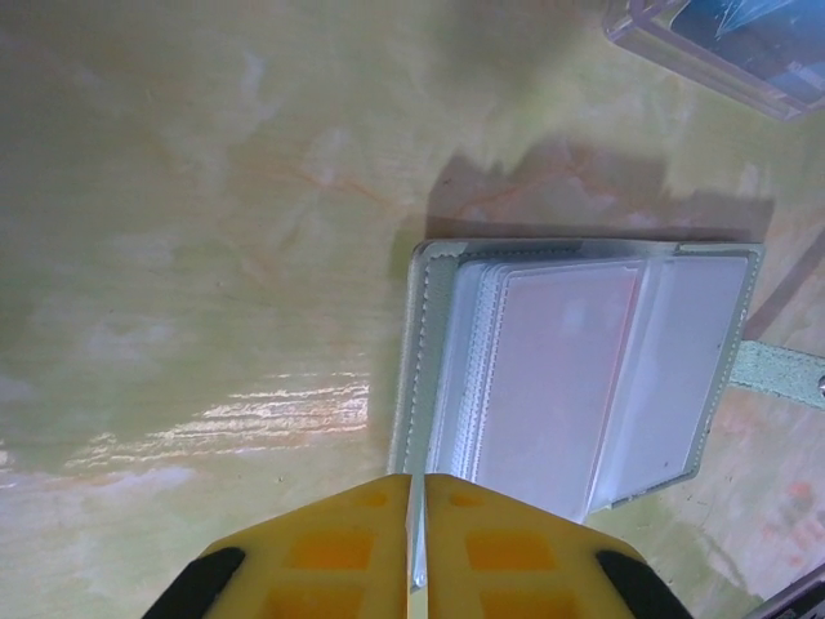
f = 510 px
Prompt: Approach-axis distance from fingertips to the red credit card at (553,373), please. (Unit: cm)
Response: roughly 4.6 centimetres

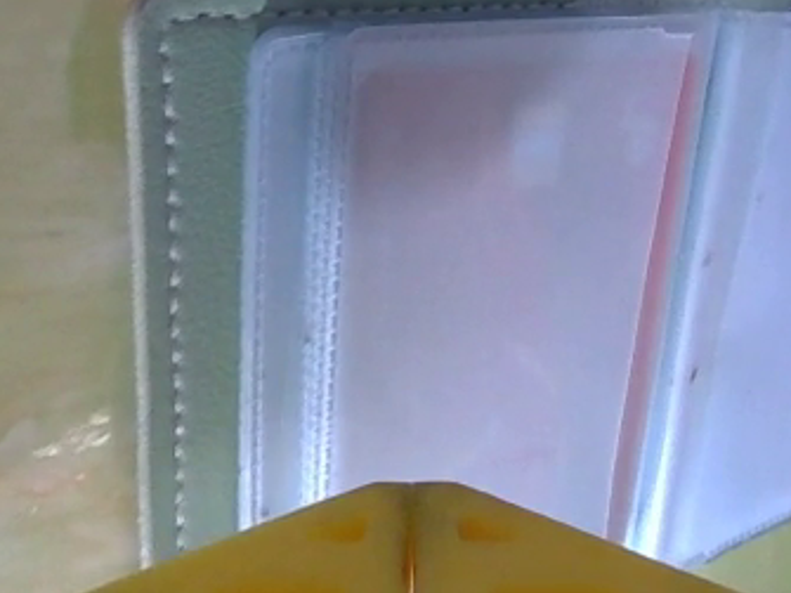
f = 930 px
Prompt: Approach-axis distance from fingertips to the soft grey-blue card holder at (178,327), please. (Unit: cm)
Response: roughly 1.3 centimetres

